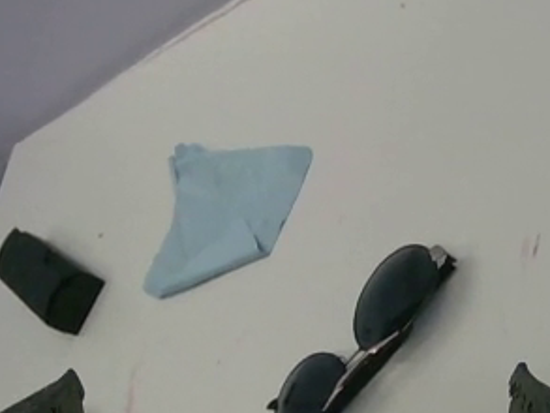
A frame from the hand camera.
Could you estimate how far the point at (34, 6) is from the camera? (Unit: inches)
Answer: 30.4 inches
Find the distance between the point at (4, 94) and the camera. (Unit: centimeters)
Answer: 90.4 centimeters
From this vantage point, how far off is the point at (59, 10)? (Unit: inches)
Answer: 30.4 inches
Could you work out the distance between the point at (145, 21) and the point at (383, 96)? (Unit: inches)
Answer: 14.3 inches
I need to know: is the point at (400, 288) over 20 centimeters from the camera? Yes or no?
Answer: yes
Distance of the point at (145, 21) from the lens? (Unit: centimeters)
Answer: 76.9 centimeters
